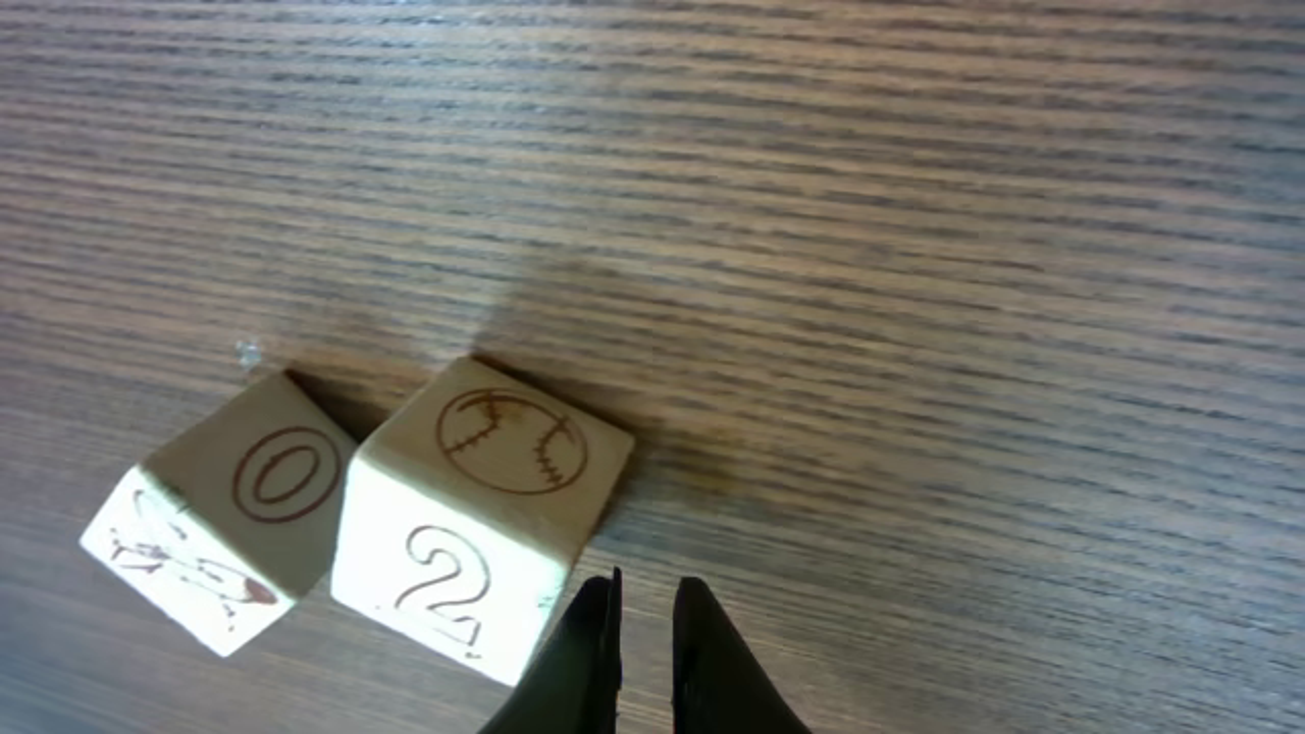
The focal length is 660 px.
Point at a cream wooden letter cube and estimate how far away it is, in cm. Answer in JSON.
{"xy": [482, 472], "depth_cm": 8.6}
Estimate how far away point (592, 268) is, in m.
0.092
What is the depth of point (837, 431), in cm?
9.4
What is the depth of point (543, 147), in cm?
8.6
